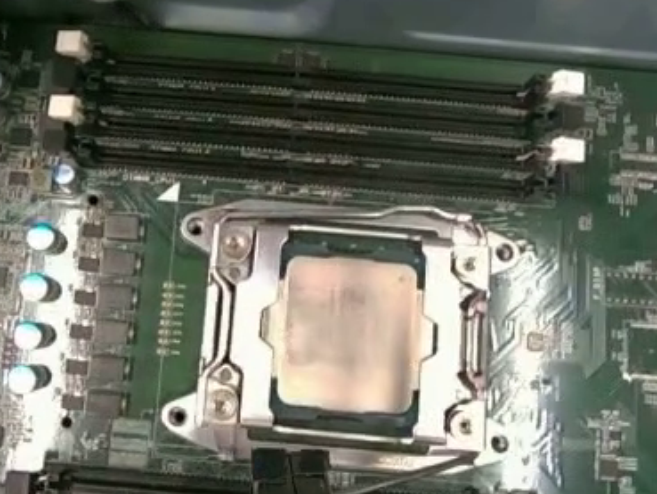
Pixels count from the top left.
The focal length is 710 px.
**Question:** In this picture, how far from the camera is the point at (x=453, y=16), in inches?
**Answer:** 8.2 inches

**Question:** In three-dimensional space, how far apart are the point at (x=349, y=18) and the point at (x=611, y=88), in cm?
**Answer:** 8.8 centimetres

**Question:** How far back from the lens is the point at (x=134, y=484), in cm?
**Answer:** 19.8 centimetres

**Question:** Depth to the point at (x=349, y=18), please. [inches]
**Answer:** 8.3 inches

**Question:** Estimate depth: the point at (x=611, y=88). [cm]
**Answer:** 23.3 centimetres

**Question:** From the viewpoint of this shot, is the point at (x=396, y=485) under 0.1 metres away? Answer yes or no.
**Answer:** no

